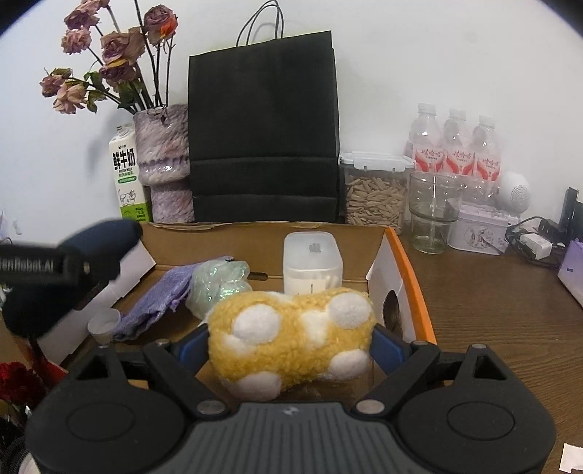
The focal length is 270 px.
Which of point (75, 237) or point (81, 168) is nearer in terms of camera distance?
point (75, 237)

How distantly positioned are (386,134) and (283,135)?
0.663ft

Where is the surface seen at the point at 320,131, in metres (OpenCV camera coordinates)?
(0.041, -0.192, 0.361)

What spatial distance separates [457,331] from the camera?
0.736 ft

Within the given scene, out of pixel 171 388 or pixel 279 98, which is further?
pixel 279 98

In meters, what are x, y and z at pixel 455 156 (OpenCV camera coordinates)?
(0.286, -0.187, 0.386)

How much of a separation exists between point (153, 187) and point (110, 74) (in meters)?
0.245

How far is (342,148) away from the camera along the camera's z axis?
0.472m

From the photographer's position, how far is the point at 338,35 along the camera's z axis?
36.3 cm

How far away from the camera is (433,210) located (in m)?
0.371

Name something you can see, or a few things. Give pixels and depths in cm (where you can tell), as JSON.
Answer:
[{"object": "iridescent bag", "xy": [219, 284]}, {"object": "purple cloth", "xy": [157, 299], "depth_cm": 23.7}, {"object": "white cotton-swab container", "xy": [312, 263], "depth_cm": 18.8}, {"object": "orange-edged cardboard box", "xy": [412, 277], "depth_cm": 17.9}]

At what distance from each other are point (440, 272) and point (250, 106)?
0.370 meters

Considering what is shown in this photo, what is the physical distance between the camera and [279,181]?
41.6 centimetres

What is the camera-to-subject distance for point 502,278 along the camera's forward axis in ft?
0.975

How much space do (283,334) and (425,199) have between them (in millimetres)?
357

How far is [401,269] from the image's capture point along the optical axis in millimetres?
198

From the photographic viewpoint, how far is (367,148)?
0.463m

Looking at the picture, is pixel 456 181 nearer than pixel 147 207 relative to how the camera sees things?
Yes
